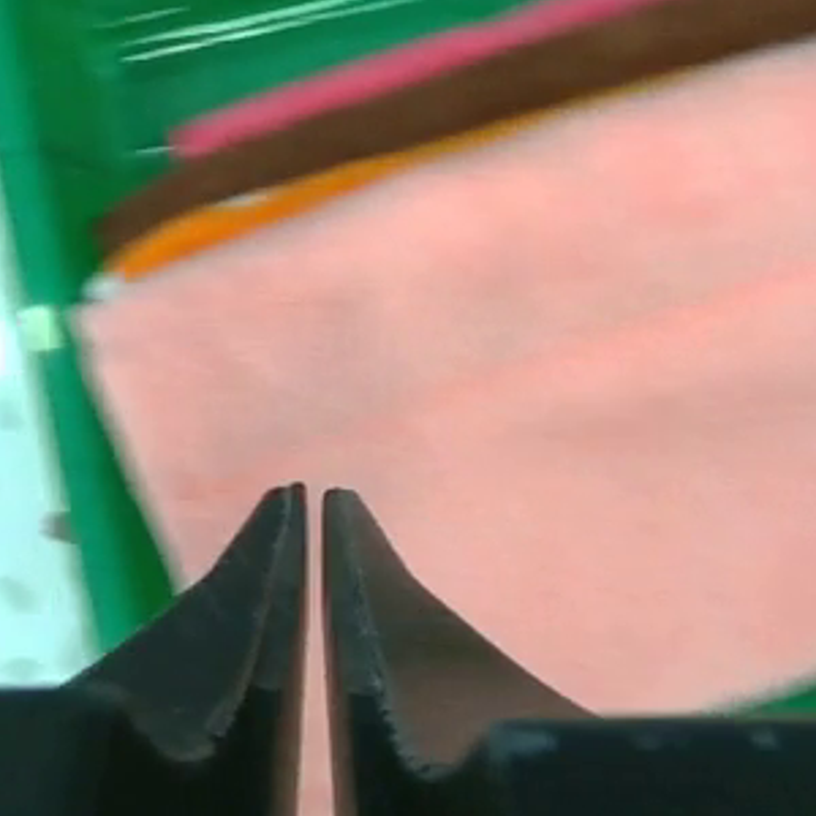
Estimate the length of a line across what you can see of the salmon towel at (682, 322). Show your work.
Real span ~ 12.9 cm
Edge pixels: (612, 101), (798, 684)
Span in the image = sqrt((798 - 612)**2 + (684 - 101)**2) = 612 px
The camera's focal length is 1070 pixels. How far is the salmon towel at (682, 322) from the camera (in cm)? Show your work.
Distance from the camera = focal length * real span / span in the image = 1070 * 12.9 / 612 = 22.6 cm
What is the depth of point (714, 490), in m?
0.223
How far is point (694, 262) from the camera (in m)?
0.218
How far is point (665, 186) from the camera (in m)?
0.216
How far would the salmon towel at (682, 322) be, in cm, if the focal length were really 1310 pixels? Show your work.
Distance from the camera = focal length * real span / span in the image = 1310 * 12.9 / 612 = 27.6 cm
